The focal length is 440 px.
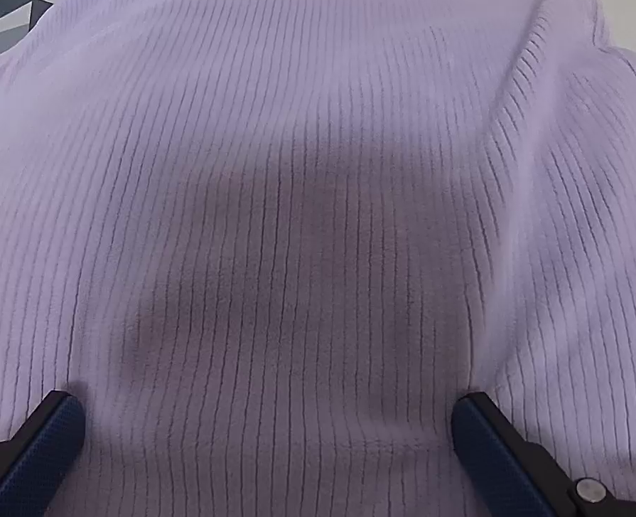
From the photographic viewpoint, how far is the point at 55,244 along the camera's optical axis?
0.360 ft

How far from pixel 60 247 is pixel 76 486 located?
0.219ft

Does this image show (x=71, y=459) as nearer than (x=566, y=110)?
Yes

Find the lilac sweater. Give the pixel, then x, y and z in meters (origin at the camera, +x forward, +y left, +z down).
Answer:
[292, 220], at (0.118, 0.007, -0.010)

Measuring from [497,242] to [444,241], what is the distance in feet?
0.05

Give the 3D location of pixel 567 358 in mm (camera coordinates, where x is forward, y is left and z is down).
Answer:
(96, -64, 25)

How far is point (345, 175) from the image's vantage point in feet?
0.41

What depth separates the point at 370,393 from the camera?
0.10m

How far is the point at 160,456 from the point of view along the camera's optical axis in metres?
0.09

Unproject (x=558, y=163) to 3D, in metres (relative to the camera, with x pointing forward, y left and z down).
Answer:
(0.121, -0.077, -0.029)

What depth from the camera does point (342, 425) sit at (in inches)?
3.79

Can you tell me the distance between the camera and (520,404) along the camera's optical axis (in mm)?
96

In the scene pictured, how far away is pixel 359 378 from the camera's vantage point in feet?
0.34

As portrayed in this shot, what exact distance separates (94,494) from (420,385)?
0.278 feet

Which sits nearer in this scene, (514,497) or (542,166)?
(514,497)

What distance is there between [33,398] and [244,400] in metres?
0.06

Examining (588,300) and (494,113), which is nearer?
(588,300)

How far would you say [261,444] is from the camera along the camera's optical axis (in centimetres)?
9.2
